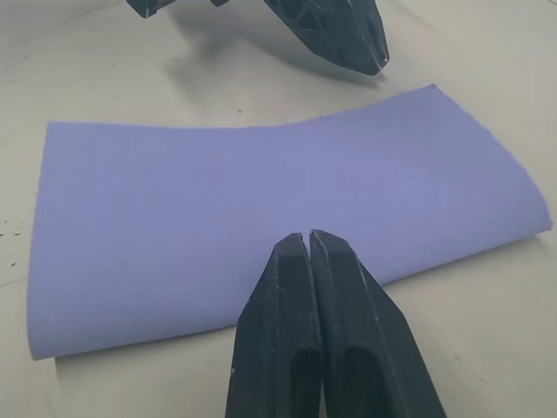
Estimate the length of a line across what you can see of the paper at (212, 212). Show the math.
Actual span ~ 15.7 cm
Edges: (32, 243), (516, 161)
Span in pixels = sqrt((516 - 32)**2 + (243 - 161)**2) = 491 px
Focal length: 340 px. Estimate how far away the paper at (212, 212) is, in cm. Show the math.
Distance = focal length * actual span / span in pixels = 340 * 15.7 / 491 = 10.9 cm
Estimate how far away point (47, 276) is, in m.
0.088
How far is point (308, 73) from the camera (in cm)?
15.7
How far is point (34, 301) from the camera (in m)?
0.086
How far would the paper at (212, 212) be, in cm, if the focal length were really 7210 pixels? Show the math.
Distance = focal length * actual span / span in pixels = 7210 * 15.7 / 491 = 230.5 cm
